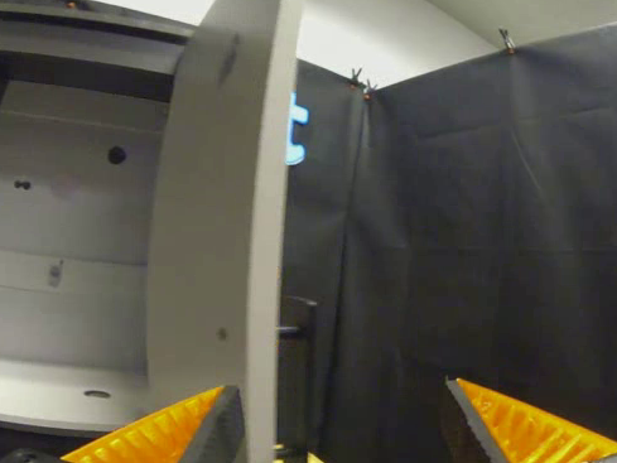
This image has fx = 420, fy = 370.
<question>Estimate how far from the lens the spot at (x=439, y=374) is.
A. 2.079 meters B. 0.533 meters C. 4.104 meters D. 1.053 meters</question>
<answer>D.</answer>
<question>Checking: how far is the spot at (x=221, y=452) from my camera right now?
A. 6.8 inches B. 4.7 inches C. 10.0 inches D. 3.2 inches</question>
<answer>B.</answer>
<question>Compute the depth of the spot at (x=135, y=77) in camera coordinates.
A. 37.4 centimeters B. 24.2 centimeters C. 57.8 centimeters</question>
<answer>C.</answer>
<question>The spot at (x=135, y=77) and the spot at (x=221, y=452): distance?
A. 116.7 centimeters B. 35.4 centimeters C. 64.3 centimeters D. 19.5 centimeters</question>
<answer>C.</answer>
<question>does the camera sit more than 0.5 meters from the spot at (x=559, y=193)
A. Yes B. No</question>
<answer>A.</answer>
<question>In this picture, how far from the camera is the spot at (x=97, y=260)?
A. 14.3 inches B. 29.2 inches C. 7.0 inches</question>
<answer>B.</answer>
